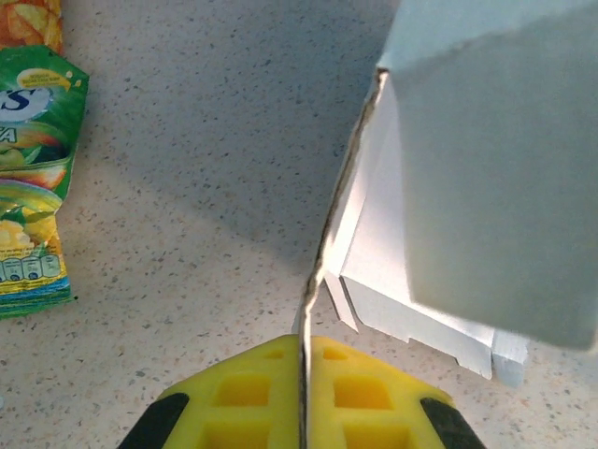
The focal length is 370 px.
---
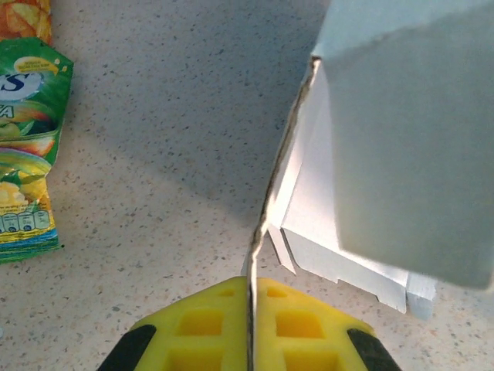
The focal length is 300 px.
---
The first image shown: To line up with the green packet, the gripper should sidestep left.
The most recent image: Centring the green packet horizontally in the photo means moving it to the right.
